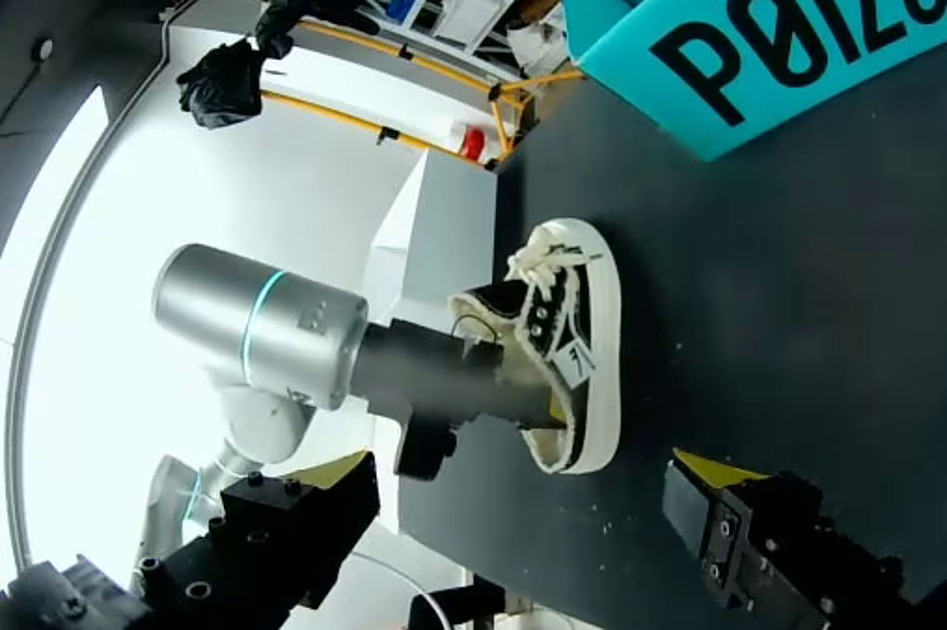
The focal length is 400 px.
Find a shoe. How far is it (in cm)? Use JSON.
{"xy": [552, 315], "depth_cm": 32.3}
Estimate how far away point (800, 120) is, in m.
0.22
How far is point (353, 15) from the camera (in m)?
1.43
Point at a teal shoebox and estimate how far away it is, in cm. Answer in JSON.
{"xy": [731, 75], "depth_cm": 20.8}
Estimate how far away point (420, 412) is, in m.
0.27
